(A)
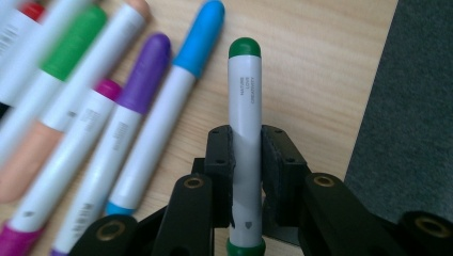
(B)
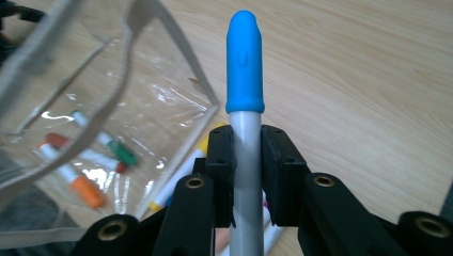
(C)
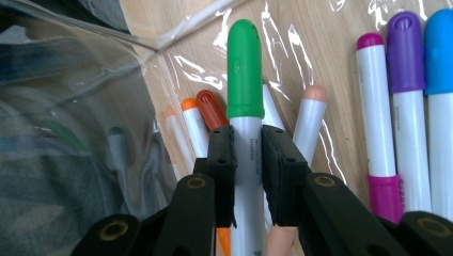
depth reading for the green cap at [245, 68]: 11.2 cm
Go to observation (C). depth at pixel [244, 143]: 10.3 cm
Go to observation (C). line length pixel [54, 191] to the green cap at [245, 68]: 21.2 cm
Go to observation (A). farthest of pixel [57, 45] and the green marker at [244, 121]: pixel [57, 45]
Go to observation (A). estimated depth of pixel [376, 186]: 76.3 cm
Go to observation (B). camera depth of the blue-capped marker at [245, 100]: 10.9 cm
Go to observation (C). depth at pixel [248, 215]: 9.5 cm
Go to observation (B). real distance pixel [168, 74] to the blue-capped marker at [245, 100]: 27.2 cm
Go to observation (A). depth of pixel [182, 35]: 14.6 cm
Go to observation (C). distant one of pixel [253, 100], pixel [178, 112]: pixel [178, 112]
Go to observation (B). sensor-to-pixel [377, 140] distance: 27.8 cm
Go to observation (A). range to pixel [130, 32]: 13.5 cm
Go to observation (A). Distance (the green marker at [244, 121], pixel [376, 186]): 85.2 cm
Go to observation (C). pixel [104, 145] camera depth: 23.0 cm
